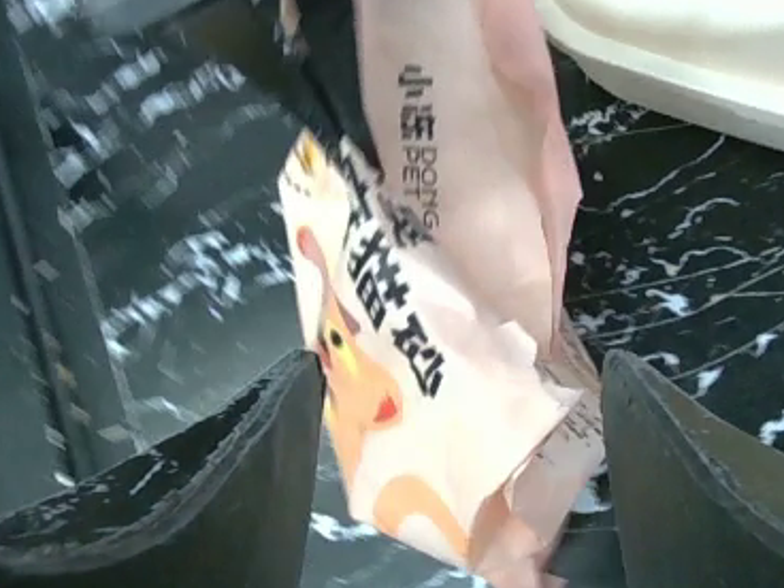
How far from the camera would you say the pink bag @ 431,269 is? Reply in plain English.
In this image, the depth of the pink bag @ 431,269 is roughly 26.8 cm.
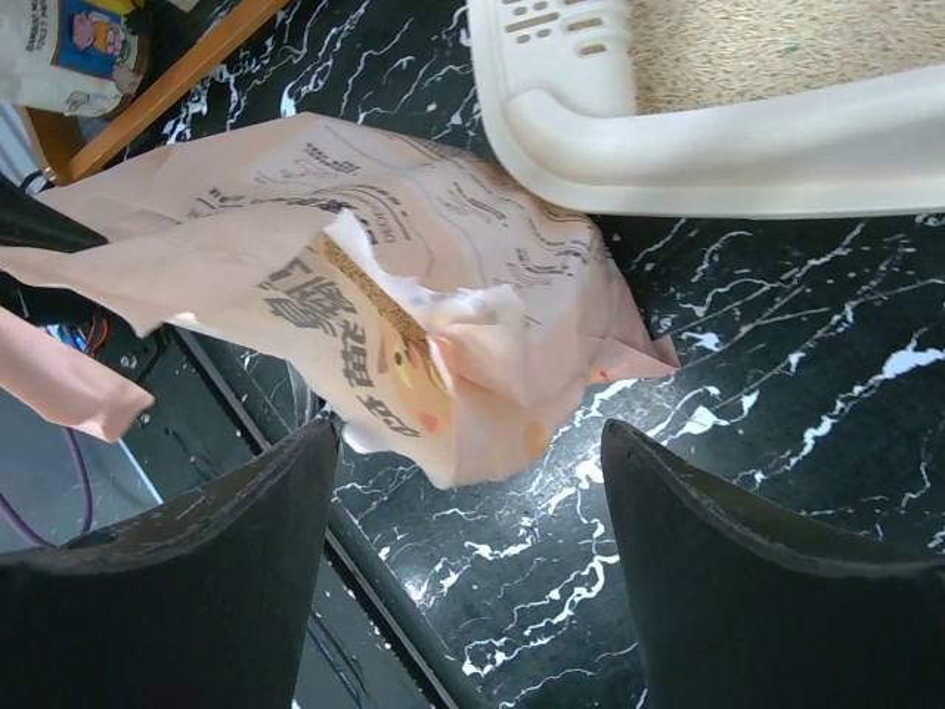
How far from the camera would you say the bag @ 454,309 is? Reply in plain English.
In this image, the depth of the bag @ 454,309 is roughly 17.8 cm.
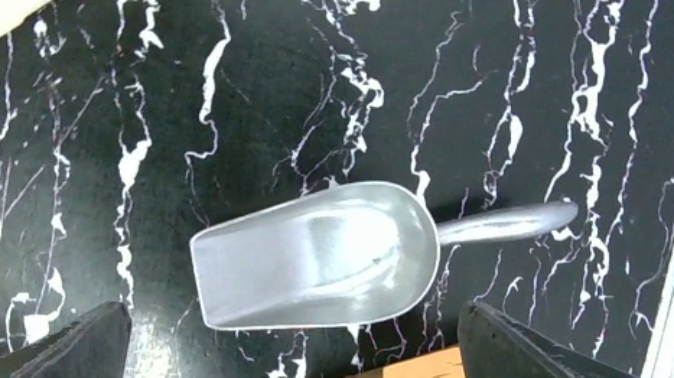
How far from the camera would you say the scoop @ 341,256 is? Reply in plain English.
In this image, the depth of the scoop @ 341,256 is roughly 35.1 cm.
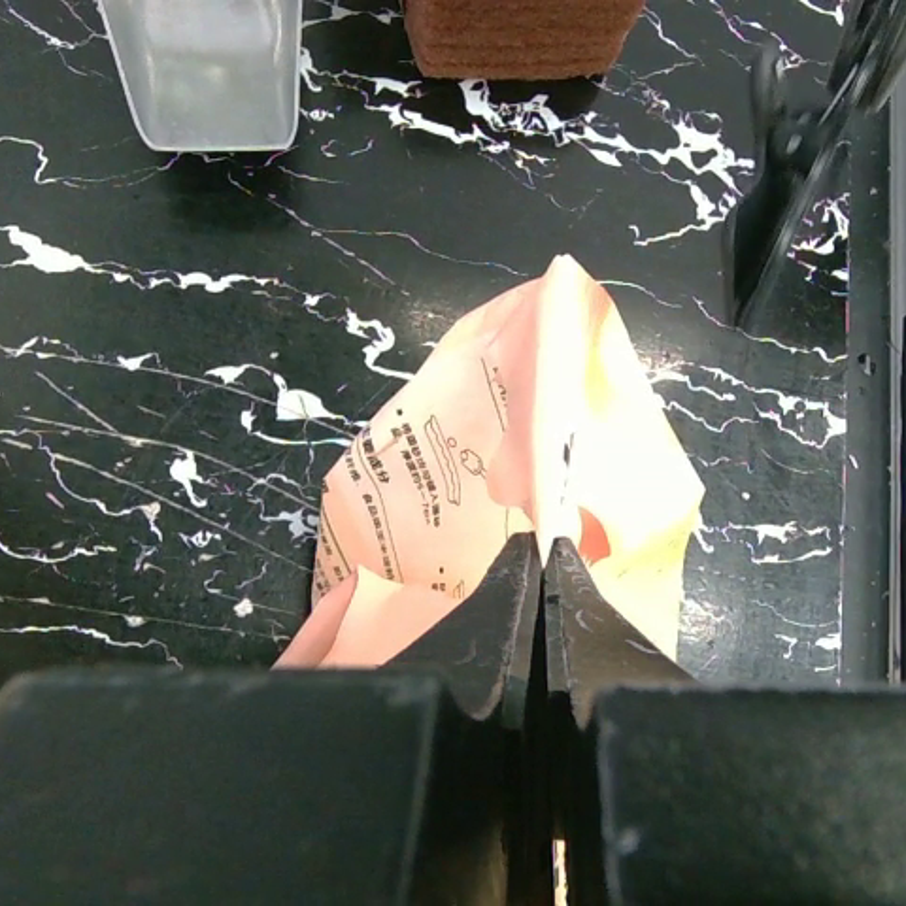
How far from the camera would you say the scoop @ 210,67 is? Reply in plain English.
In this image, the depth of the scoop @ 210,67 is roughly 30.5 cm.
